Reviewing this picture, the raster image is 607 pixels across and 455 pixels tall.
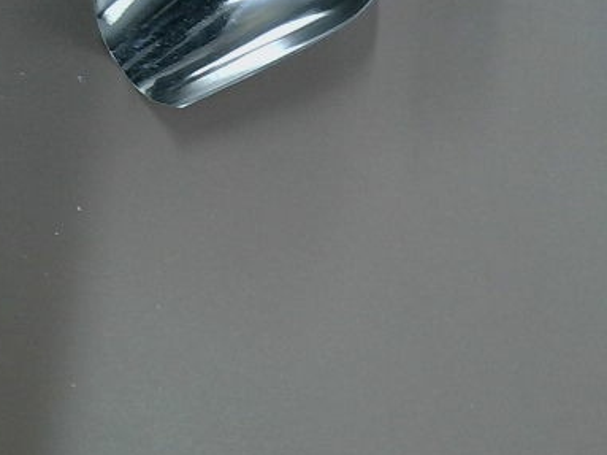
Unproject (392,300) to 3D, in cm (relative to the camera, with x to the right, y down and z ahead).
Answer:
(4.4, 3.6, 37.2)

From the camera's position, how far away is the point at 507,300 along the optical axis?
37.8 cm

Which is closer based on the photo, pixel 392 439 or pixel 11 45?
pixel 11 45

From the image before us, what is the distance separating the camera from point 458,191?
1.216 feet

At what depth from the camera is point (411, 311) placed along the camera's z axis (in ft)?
1.224

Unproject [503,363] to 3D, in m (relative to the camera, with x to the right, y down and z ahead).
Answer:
(0.100, 0.068, 0.380)

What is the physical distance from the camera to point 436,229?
14.61 inches

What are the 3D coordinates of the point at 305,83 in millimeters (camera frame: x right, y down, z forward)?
(1, -71, 358)

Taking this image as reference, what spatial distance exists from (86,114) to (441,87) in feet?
0.574

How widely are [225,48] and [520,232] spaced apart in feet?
0.566

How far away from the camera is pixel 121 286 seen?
0.356 m

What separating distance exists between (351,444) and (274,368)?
5.5cm

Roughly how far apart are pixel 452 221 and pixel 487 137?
0.045m

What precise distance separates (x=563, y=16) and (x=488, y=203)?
100 mm

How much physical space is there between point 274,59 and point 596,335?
214mm

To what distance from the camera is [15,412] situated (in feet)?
1.168

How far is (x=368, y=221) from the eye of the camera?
367 millimetres

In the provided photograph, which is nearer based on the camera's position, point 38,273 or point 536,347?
point 38,273

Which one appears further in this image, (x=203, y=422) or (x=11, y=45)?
(x=203, y=422)

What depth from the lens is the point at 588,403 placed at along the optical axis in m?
0.387

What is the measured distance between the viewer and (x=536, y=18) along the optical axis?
1.206 ft
